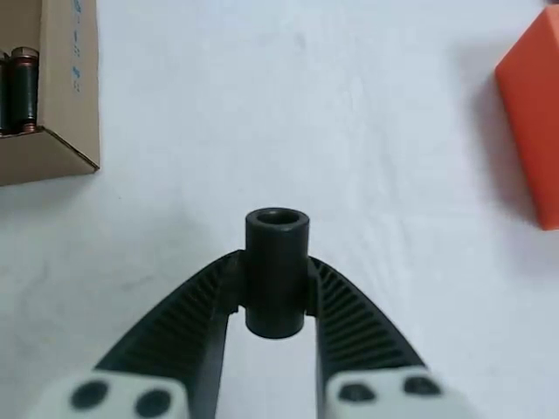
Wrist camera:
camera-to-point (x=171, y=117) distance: 228 mm
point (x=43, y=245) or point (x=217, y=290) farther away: point (x=43, y=245)
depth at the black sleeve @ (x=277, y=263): 124 mm
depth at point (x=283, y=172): 217 mm
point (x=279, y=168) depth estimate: 218 mm
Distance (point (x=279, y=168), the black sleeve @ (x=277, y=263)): 103 mm
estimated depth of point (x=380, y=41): 236 mm
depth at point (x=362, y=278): 202 mm
